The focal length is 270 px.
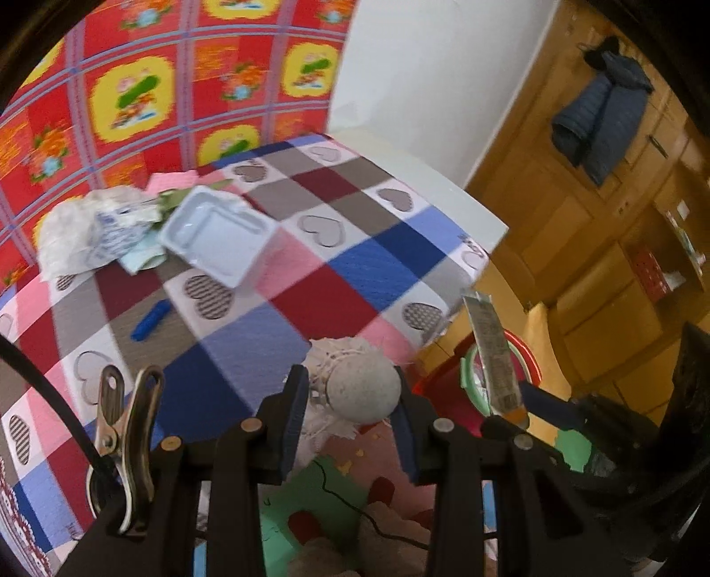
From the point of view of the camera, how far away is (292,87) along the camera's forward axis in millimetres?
347

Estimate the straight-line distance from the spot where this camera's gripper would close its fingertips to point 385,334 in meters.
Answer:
0.13

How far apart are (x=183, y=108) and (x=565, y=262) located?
1.73 metres

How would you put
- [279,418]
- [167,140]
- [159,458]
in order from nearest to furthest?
[159,458] < [279,418] < [167,140]

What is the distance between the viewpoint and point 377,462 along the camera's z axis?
0.86 metres

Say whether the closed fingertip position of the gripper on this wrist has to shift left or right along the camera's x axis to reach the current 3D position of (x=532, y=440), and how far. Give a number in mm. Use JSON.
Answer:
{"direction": "right", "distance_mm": 58}

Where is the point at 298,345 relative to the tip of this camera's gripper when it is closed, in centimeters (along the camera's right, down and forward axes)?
(-3.8, 0.1, 9.9)

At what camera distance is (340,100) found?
0.44 meters

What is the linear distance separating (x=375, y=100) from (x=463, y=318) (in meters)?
1.11

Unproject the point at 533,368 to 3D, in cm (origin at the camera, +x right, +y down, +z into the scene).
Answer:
(54.9, 18.8, 63.2)

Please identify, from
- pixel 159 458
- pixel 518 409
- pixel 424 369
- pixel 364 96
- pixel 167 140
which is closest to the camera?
pixel 159 458

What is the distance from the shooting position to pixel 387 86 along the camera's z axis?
1.581ft

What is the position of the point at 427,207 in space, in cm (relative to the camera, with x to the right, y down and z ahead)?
(12.9, -14.8, 38.7)

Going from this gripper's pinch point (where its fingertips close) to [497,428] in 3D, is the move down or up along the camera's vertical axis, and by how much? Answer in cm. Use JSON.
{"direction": "down", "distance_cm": 3.4}

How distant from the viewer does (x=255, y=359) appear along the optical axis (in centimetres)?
21.3

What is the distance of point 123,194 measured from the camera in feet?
0.76

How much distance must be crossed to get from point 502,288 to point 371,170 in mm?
1467

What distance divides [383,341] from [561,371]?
1.72 metres

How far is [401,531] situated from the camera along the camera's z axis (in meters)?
0.49

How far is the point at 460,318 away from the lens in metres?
1.29

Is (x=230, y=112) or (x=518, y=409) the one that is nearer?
(x=518, y=409)

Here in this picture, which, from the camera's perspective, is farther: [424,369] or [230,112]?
[424,369]

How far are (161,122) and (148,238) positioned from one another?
174 mm

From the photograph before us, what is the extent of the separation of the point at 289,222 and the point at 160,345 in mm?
196

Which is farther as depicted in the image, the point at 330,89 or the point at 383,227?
the point at 330,89

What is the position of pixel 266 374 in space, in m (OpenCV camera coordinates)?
(-0.062, 0.058, 0.208)

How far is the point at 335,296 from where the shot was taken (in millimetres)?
264
